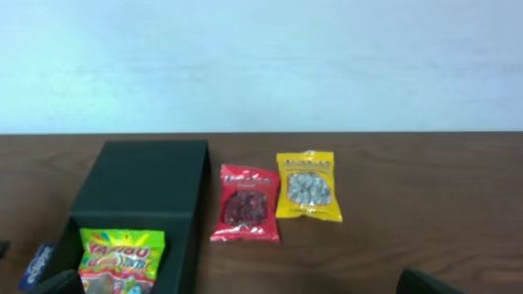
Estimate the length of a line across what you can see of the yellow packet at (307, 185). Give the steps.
Physical size ≈ 9.5 cm
Edge pixels: (281, 185), (334, 186)
Apparent size = √((334 - 281)² + (186 - 185)²) = 53 px
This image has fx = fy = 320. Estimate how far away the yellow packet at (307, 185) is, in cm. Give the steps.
Distance = focal length × physical size / apparent size = 320 × 9.5 / 53 = 57.4 cm
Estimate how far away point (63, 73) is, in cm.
71.5
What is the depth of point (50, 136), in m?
0.784
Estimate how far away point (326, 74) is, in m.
0.670
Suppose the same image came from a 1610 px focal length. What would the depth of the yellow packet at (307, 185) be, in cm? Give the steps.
Distance = focal length × physical size / apparent size = 1610 × 9.5 / 53 = 288.6 cm
